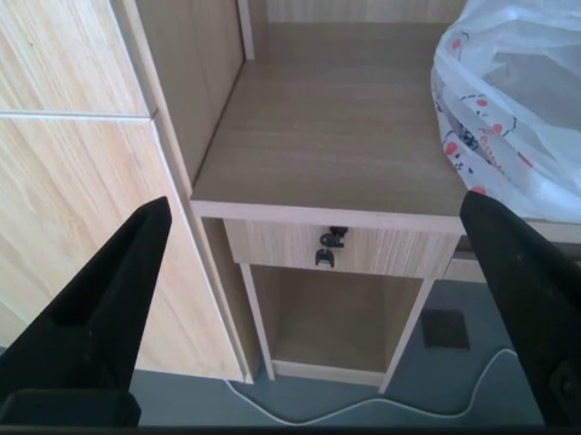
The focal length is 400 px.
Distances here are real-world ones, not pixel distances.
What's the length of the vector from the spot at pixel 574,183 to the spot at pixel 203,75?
Around 382 mm
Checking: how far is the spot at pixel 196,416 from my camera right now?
Around 925 mm
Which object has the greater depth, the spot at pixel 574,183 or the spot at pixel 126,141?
The spot at pixel 126,141
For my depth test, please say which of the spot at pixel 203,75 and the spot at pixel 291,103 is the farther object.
The spot at pixel 291,103
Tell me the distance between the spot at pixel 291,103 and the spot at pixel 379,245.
Around 232 mm
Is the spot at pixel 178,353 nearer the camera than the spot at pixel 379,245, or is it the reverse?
The spot at pixel 379,245
